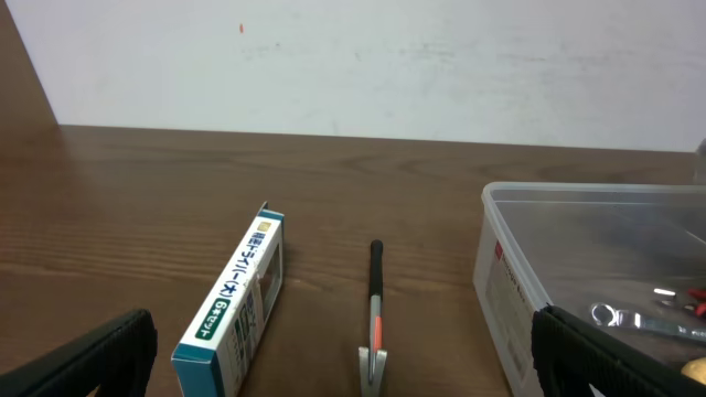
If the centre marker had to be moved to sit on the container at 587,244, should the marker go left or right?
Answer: right
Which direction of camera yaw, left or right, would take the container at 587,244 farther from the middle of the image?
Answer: left
